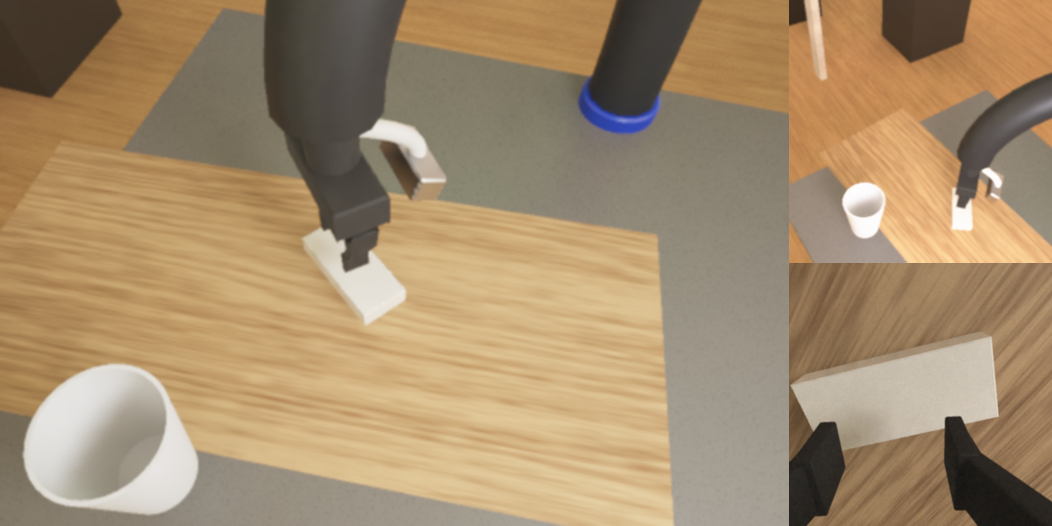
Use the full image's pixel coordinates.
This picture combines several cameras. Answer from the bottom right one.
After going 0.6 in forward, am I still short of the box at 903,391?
Yes
